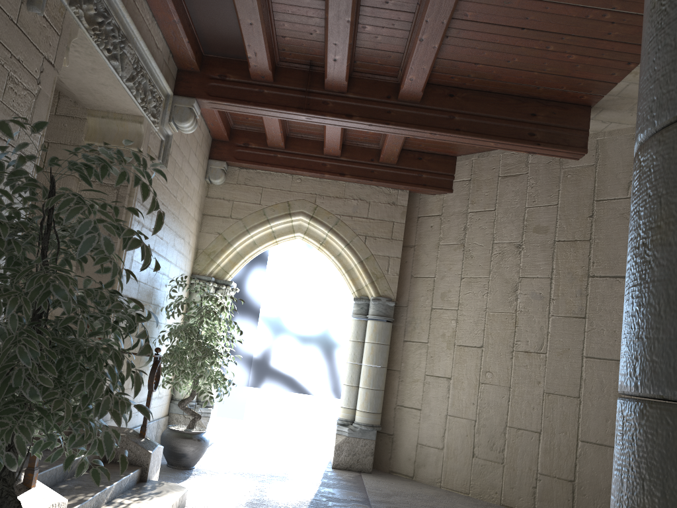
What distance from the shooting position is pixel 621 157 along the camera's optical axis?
16.4ft

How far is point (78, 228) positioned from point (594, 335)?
4396 mm

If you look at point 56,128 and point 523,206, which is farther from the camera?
point 523,206

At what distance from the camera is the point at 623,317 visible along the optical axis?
54 centimetres

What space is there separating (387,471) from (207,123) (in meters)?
3.91

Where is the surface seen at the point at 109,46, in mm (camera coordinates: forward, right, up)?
(3254, -1273, 1303)

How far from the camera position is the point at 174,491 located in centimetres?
368

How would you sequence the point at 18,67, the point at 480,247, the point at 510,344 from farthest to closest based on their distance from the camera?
the point at 480,247, the point at 510,344, the point at 18,67

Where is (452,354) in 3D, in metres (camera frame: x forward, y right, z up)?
(5.74, 1.12, -0.71)

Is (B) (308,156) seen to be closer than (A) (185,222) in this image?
No

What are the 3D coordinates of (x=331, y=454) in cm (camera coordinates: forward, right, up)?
(631, -7, -187)

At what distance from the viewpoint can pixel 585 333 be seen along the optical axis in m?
4.91

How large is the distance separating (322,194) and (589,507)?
3796 mm

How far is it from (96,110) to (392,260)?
3208mm

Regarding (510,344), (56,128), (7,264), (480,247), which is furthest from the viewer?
(480,247)

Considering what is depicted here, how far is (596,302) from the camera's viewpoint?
490 centimetres

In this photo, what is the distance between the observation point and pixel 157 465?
4047 mm

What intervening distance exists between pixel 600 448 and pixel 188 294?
13.3 ft

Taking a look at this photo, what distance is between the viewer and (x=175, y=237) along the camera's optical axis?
17.2 ft

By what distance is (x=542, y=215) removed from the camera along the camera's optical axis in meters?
5.38

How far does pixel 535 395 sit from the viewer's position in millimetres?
5101

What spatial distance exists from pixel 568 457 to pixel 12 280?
4.52 m

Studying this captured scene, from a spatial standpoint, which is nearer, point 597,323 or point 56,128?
point 56,128
